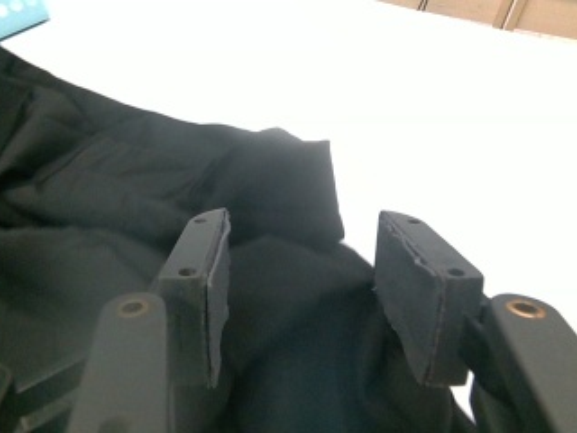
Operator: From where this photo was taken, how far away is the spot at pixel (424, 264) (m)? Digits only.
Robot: 0.078
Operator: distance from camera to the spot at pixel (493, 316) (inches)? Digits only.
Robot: 2.6
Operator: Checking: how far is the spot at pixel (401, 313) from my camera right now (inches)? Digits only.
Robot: 3.4
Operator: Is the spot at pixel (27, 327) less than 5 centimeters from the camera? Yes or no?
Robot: No
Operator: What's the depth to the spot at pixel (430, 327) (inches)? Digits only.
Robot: 2.9
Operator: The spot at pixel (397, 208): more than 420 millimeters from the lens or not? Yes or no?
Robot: No
